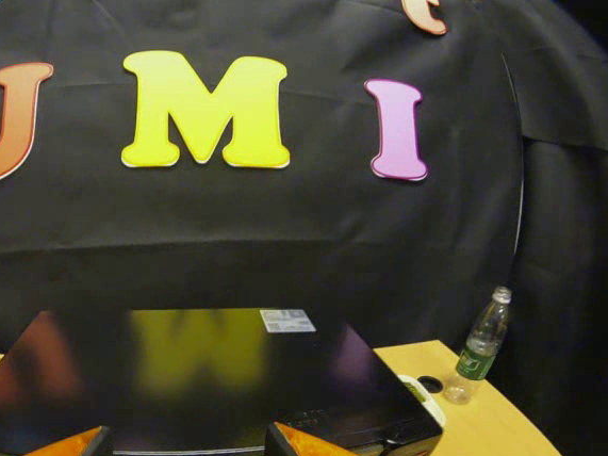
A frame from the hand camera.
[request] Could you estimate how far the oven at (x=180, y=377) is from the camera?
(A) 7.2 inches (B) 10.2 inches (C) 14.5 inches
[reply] (A) 7.2 inches
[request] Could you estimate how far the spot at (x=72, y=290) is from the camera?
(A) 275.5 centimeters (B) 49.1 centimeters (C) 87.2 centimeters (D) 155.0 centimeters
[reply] (B) 49.1 centimeters
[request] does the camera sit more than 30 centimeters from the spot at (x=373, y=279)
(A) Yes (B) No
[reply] (A) Yes
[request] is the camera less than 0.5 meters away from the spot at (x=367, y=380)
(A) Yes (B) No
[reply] (A) Yes
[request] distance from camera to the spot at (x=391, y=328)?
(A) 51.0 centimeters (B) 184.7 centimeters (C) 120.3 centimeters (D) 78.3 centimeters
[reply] (D) 78.3 centimeters
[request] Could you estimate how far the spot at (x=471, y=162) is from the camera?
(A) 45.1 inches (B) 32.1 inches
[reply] (B) 32.1 inches
